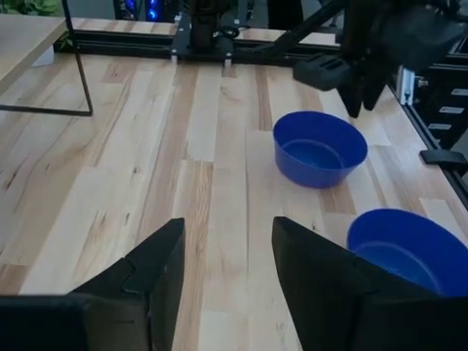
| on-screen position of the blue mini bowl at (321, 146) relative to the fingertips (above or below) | above |
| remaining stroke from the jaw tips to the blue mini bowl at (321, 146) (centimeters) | 36.4 |
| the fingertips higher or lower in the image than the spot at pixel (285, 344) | higher |
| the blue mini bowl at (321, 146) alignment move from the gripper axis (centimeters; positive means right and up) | 16.6, -6.1 |
